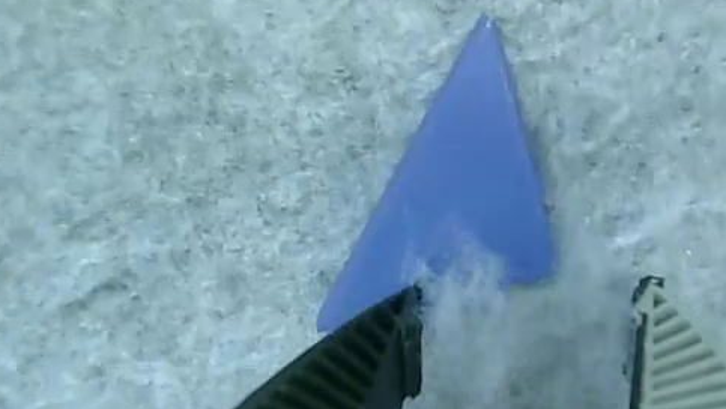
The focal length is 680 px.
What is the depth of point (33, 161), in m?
0.118
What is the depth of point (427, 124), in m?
0.115
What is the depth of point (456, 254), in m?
0.121
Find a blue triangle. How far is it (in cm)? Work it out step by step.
Location: (460, 191)
Edges: (395, 169), (556, 254)
Size in the image = √((556 − 395)² + (254 − 169)²) = 182 px
Actual size ≈ 3.3 cm
Distance from the camera = focal length × actual size ÷ size in the image = 680 × 3.3 ÷ 182 = 12.3 cm
